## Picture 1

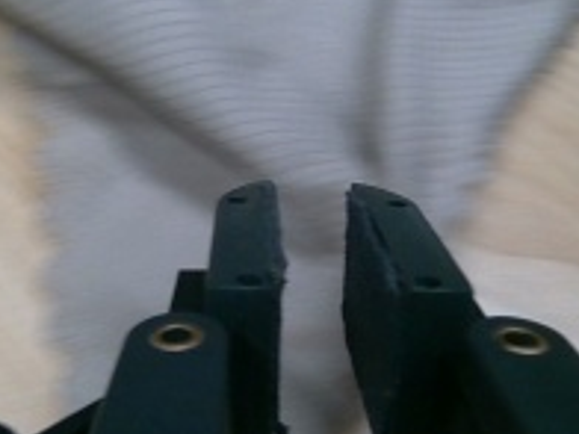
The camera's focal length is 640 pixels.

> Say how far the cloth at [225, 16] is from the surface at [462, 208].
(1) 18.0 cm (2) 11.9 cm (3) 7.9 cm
3
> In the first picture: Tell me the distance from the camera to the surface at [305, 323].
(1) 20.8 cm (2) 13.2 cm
2
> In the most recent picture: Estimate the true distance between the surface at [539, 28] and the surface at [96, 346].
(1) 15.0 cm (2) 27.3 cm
1
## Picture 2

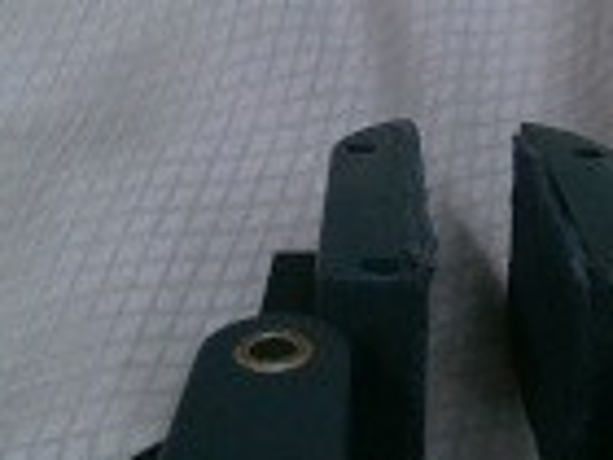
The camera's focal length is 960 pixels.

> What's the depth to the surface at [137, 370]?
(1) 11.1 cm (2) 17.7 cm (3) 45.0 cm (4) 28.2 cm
1
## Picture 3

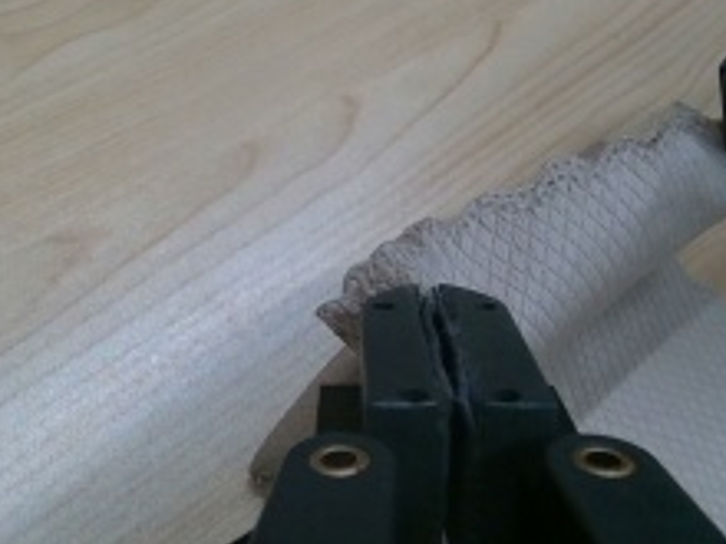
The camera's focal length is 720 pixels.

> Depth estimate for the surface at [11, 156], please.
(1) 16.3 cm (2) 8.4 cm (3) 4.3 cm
1
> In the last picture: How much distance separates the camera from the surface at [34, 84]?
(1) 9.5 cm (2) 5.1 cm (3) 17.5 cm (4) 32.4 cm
3
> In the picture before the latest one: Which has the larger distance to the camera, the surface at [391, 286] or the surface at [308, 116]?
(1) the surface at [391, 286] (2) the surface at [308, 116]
2
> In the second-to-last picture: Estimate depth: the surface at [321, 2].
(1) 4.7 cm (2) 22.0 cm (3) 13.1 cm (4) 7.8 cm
3
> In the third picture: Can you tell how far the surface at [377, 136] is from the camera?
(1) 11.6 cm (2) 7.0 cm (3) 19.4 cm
3
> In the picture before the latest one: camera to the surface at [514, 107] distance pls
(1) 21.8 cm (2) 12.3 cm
2
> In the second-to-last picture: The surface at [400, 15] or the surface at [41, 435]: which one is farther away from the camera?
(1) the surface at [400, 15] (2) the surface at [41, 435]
1
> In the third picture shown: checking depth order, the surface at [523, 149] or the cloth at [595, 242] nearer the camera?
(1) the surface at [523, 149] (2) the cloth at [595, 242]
2
